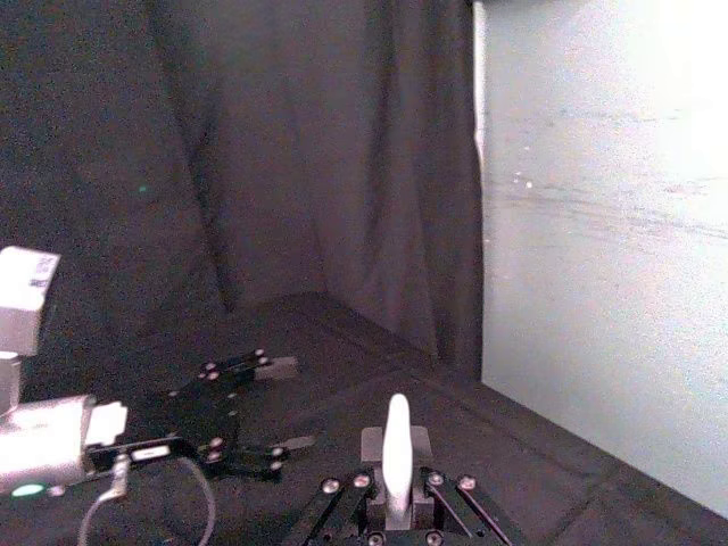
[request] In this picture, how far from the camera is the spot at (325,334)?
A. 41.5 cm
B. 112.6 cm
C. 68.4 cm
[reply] C.
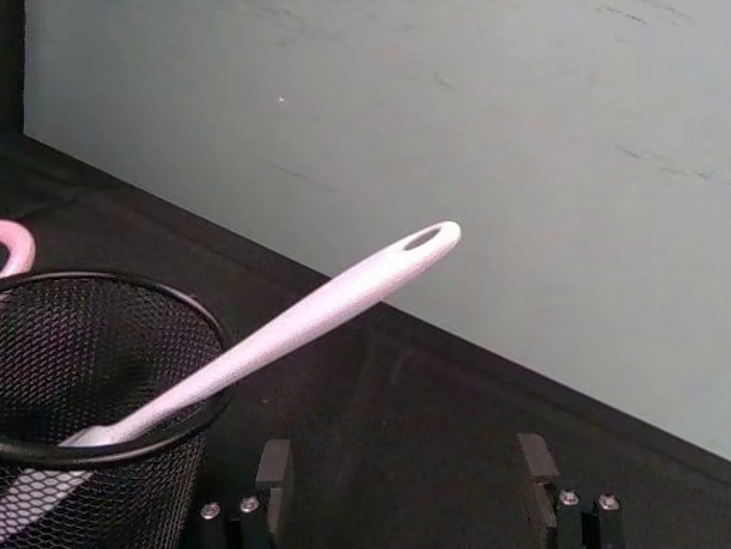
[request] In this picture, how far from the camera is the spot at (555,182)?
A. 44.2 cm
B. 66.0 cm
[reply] B.
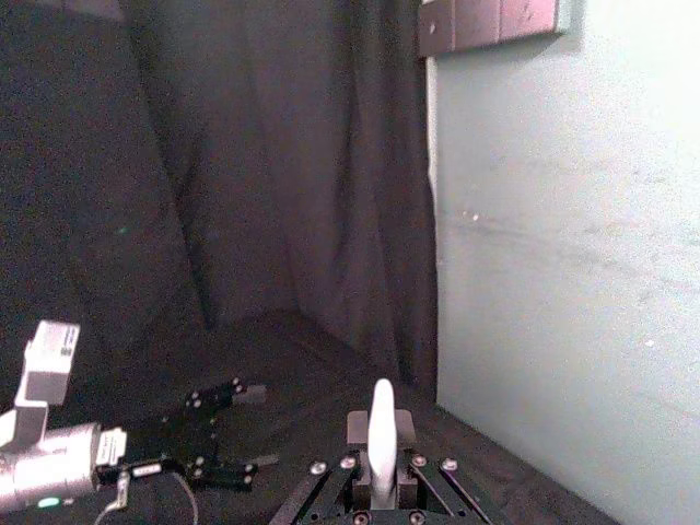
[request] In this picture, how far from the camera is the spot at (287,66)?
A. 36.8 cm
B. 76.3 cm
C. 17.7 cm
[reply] B.
